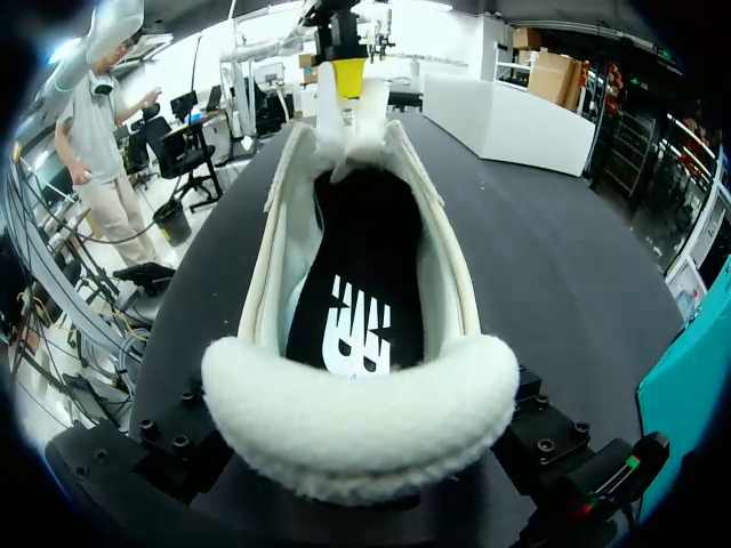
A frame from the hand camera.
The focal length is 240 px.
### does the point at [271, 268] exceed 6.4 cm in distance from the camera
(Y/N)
Y

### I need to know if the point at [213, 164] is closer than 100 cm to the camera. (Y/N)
N

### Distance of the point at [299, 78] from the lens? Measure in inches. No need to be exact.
approximately 115 in

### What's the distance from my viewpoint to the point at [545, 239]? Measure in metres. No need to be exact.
approximately 0.21 m

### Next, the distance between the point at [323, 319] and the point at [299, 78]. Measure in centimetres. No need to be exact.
approximately 435 cm

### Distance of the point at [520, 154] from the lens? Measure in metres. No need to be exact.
approximately 0.34 m

